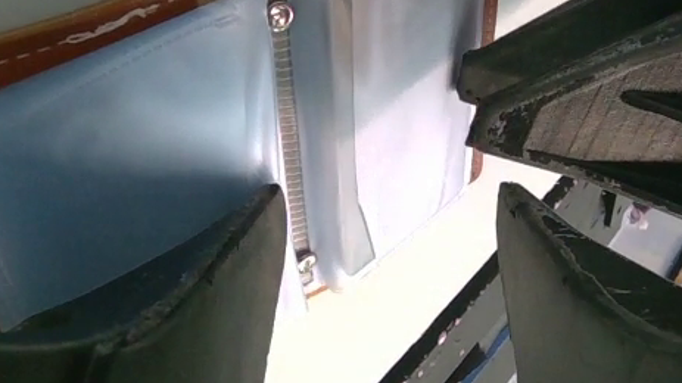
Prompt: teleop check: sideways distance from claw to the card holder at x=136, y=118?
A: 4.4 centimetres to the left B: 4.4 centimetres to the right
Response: A: 4.4 centimetres to the left

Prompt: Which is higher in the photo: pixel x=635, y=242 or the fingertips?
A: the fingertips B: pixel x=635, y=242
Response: A: the fingertips

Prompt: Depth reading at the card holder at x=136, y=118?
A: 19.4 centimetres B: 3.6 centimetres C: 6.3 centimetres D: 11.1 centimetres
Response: D: 11.1 centimetres

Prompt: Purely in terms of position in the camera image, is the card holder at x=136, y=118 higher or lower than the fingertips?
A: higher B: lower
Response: A: higher

